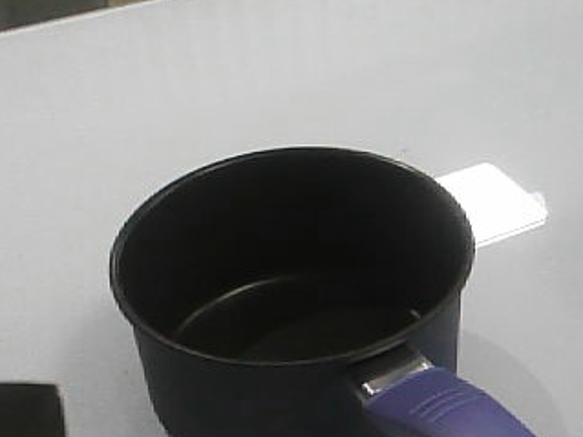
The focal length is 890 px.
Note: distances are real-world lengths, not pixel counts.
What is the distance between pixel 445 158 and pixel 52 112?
12.59 inches

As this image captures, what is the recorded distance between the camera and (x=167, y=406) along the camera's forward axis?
1.345 ft

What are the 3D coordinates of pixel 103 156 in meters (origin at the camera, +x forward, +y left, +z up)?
(0.668, 0.139, 0.046)

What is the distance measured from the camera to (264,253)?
1.683 feet

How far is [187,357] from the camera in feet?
1.189

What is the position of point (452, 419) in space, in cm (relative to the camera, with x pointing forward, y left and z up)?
(30.9, -5.6, -7.0)

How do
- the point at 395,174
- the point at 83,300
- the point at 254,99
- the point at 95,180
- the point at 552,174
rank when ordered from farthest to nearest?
the point at 254,99 → the point at 95,180 → the point at 552,174 → the point at 83,300 → the point at 395,174

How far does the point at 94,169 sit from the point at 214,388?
1.063 ft

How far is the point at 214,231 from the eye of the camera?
493mm

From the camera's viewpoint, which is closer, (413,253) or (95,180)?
(413,253)

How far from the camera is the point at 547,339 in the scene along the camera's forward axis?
1.549ft

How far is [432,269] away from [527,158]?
20.2 centimetres

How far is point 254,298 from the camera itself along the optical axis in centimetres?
51.2

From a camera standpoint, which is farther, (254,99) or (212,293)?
(254,99)

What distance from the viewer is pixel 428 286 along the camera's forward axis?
1.521ft

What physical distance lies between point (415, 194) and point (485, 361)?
95mm

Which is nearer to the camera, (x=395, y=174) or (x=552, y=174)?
(x=395, y=174)

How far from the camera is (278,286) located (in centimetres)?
51.9

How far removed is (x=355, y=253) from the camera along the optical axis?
0.502 m

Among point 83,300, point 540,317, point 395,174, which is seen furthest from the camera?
point 83,300

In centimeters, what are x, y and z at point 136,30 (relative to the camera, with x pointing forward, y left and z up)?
(85.8, 14.6, 17.7)

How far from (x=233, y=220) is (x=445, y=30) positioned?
39.6 centimetres

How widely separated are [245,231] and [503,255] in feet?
0.515
